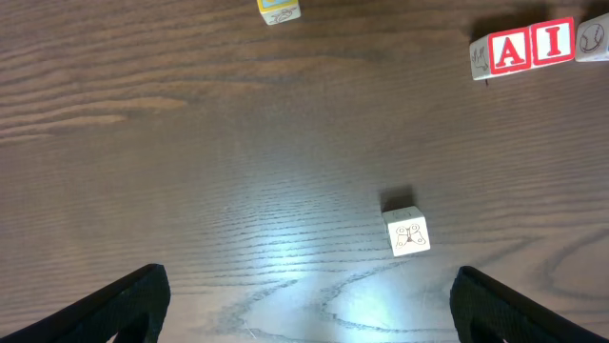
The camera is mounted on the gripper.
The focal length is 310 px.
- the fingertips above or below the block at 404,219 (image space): below
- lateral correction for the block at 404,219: right
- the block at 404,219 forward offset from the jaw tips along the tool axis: 13.5 cm
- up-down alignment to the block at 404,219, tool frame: down: 7.1 cm
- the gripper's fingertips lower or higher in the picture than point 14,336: higher
